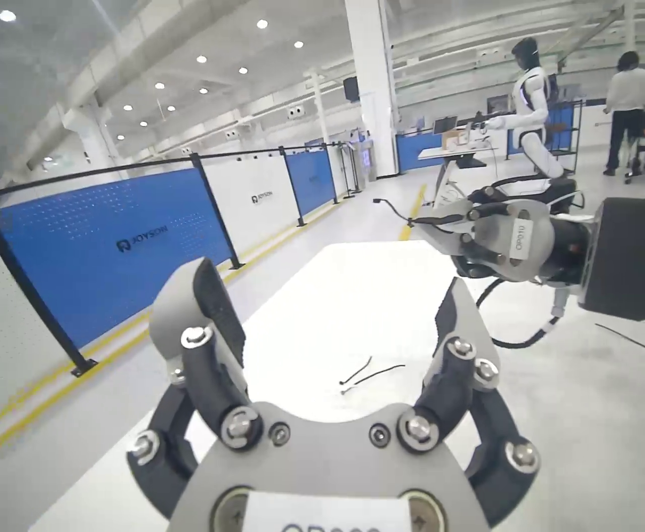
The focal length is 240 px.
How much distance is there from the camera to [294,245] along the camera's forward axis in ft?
9.617

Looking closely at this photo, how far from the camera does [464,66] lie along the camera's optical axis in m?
4.638

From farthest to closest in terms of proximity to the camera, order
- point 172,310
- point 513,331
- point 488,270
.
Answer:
point 513,331, point 488,270, point 172,310

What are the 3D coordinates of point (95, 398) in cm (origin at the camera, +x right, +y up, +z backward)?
(-128.5, -72.8, -123.6)

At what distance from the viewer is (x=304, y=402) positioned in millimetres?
311

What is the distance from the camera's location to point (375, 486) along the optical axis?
50mm

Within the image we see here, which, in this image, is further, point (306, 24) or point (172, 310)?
point (306, 24)

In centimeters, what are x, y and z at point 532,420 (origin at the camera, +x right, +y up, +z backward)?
(21.1, -16.0, -23.2)

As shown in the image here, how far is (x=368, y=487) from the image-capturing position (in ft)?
0.162

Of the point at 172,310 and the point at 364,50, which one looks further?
the point at 364,50

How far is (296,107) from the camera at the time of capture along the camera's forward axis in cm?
529.5

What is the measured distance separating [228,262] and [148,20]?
4.354m

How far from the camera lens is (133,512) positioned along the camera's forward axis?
0.726 feet

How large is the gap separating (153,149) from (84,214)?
15.580 ft

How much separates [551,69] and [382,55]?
3383 millimetres

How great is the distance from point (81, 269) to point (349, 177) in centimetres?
467.1

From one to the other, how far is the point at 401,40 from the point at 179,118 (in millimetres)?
4881

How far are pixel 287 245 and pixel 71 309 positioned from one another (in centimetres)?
200.3

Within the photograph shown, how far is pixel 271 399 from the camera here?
324mm

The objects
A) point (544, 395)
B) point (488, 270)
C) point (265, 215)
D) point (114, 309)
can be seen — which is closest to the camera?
point (488, 270)

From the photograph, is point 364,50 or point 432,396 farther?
point 364,50

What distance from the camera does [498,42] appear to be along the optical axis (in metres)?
4.120

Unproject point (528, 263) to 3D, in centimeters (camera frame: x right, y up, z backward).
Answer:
(17.2, 0.3, -20.0)
